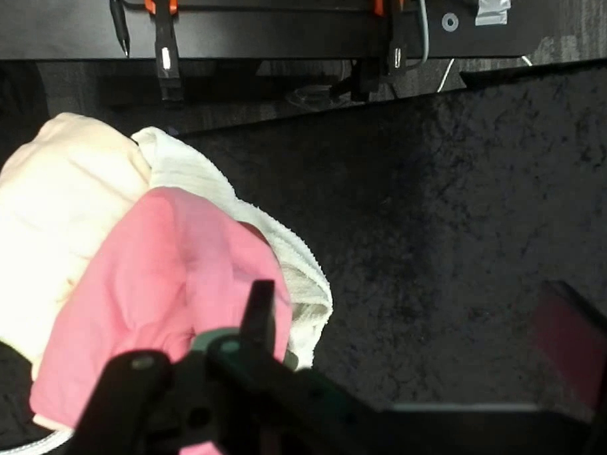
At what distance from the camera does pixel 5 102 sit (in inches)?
48.67

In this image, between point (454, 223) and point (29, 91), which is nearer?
point (454, 223)

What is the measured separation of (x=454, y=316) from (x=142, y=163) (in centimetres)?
37.7

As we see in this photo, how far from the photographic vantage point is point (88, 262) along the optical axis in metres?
0.42

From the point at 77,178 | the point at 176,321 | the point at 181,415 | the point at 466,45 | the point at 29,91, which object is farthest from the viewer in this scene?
the point at 29,91

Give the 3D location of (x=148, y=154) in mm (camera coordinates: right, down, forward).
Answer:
(-143, -67, 456)

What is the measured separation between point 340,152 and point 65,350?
1.021 ft

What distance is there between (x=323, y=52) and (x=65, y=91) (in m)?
0.99

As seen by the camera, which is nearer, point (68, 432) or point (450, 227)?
point (68, 432)

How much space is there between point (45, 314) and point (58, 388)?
0.247ft

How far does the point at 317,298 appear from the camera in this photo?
0.47 meters

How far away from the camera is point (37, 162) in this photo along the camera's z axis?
16.91 inches

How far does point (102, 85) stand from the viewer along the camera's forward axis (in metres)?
1.27

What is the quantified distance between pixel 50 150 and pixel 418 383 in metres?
0.45

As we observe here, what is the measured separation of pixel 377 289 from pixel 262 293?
0.41 m

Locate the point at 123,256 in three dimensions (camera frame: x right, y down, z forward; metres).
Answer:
(-0.138, 0.022, 0.381)

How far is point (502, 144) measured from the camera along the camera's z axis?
0.55 metres

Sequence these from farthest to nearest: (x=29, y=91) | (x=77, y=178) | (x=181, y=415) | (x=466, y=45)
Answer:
(x=29, y=91), (x=466, y=45), (x=77, y=178), (x=181, y=415)

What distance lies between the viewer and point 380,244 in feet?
1.74

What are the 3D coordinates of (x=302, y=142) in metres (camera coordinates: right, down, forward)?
(0.000, -0.086, 0.500)

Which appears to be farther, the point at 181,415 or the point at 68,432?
the point at 68,432

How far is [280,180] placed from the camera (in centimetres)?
50.0

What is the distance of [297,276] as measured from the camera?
0.47 meters
